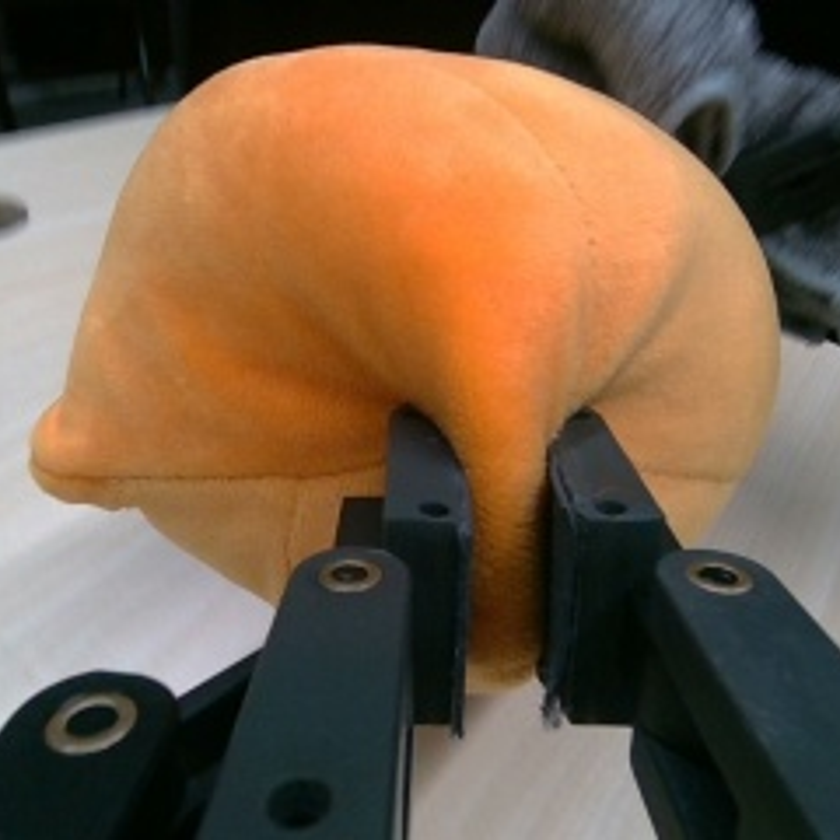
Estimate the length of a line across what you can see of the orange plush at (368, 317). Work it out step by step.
Physical size ≈ 10.8 cm
Opposite edges: (120, 205), (733, 481)
Size in the image = √((733 - 120)² + (481 - 205)²) = 672 px
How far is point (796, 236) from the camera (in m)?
0.232
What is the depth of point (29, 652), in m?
0.198
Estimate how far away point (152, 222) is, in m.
0.096
